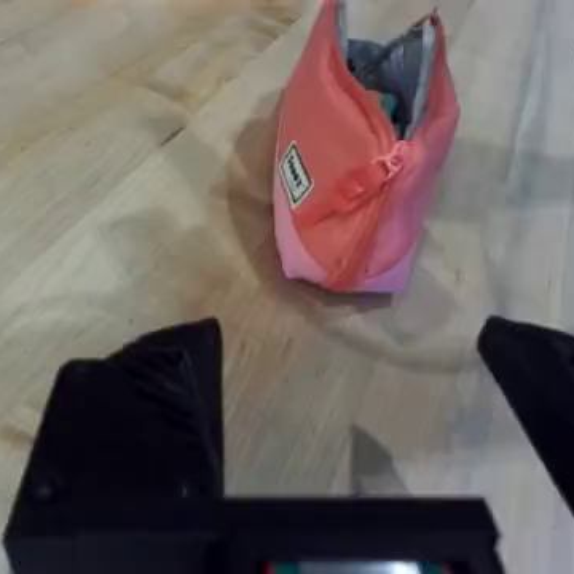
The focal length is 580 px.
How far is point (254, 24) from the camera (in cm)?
51.2
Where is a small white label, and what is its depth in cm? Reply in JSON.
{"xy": [297, 182], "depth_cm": 33.5}
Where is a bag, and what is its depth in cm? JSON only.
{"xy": [364, 142], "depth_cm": 29.1}
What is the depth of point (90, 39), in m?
0.432
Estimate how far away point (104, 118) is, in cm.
38.1
